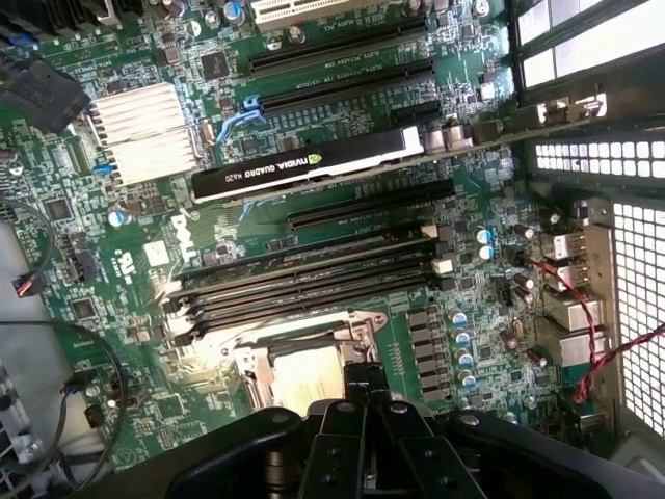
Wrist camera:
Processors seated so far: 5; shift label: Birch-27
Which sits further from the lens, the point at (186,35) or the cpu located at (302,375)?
the cpu located at (302,375)

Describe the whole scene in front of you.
I'm looking down at a green Dell motherboard inside an open computer case, with an NVIDIA Quadro K620 card above a row of memory slots and a pale heatsink to the left. My black gripper reaches in from the bottom, close to the metal processor socket. Metal mesh and a twisted red and black wire are on the right, and black cables run along the left.

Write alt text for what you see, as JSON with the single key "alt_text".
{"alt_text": "Black robotic gripper over the processor socket of a green computer motherboard with a graphics card installed"}

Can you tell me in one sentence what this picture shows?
It shows the inside of a computer, with a green circuit board fitted with a graphics card and memory slots, and the dark gripper reaching in at the bottom.

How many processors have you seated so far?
5 processors

